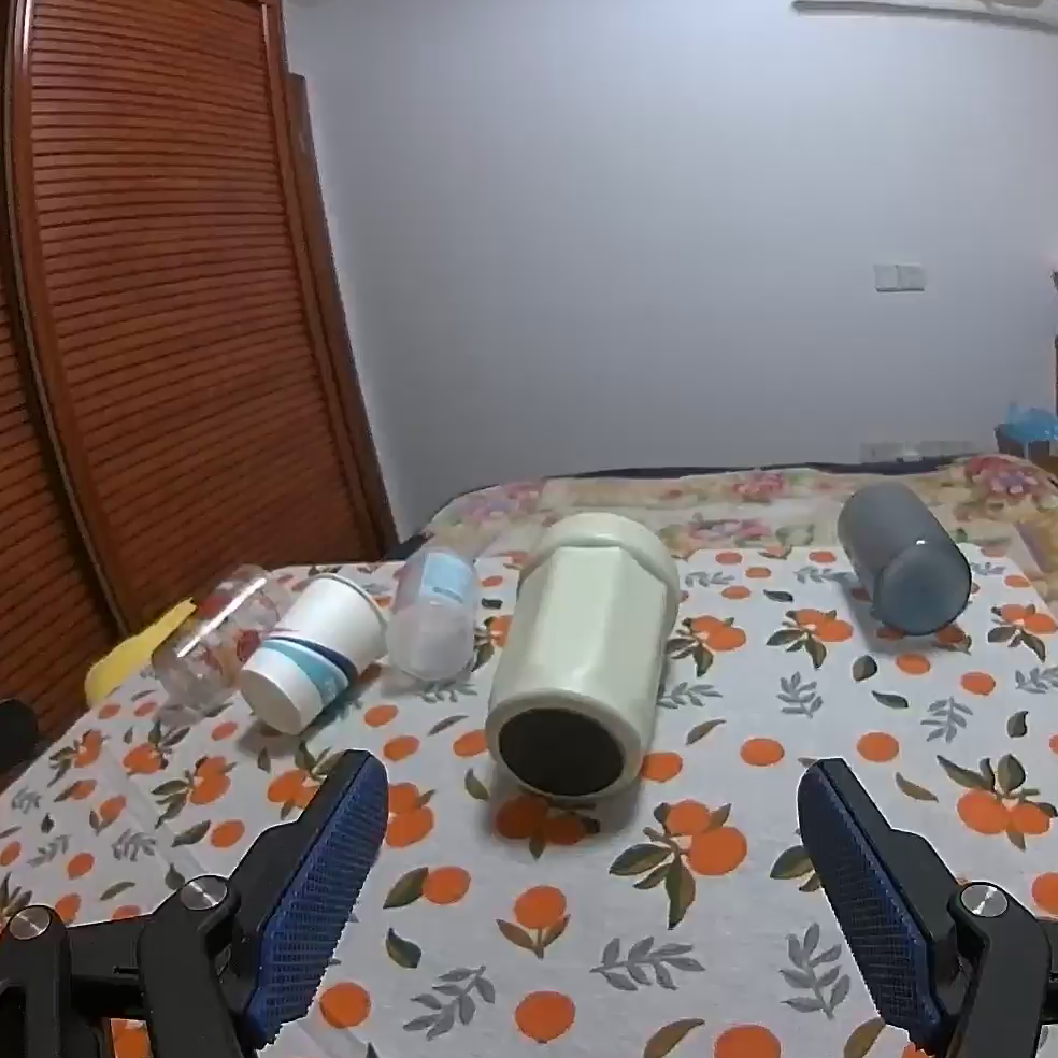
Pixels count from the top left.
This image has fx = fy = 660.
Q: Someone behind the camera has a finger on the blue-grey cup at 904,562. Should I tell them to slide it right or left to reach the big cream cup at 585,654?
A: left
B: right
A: A
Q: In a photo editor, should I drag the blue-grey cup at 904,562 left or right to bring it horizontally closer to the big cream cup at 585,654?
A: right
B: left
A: B
